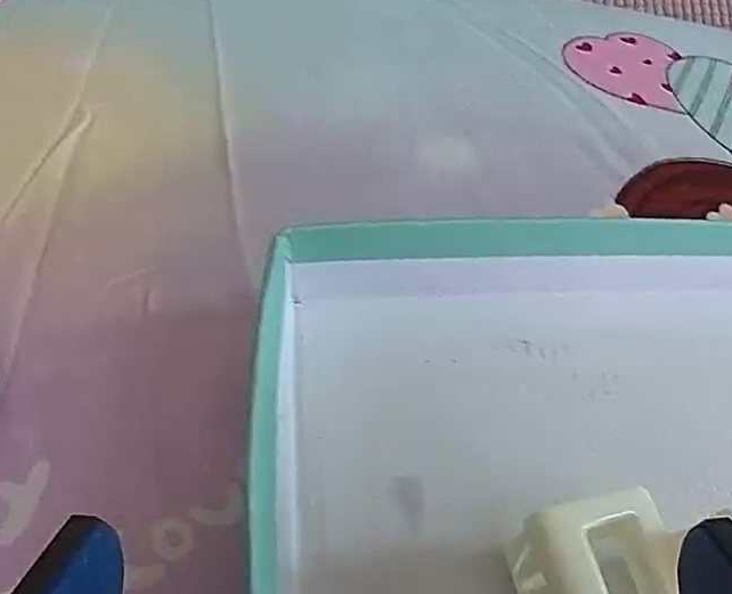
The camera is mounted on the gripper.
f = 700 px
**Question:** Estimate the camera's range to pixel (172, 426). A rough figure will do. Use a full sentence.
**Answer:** Pixel (172, 426) is at a depth of 182 mm.

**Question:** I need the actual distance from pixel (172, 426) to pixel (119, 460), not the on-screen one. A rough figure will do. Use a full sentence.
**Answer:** The distance from pixel (172, 426) to pixel (119, 460) is 17 mm.

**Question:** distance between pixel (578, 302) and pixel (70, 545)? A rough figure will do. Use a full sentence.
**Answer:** Going straight from pixel (578, 302) to pixel (70, 545) covers 157 mm.

